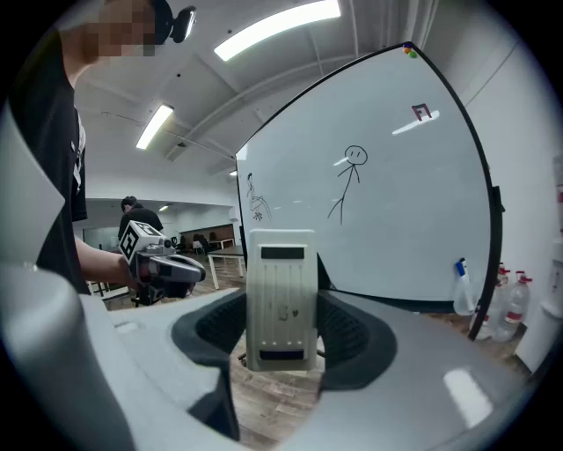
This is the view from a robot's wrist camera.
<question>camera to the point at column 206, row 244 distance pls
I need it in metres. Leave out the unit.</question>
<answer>5.072</answer>
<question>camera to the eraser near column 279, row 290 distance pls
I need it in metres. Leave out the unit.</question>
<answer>0.091</answer>
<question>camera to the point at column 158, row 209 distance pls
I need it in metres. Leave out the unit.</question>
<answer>4.471</answer>
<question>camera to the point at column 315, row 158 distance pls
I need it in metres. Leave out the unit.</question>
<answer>0.498</answer>
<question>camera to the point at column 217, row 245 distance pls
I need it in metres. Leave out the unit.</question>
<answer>5.072</answer>
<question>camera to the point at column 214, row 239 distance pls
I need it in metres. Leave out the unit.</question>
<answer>5.180</answer>
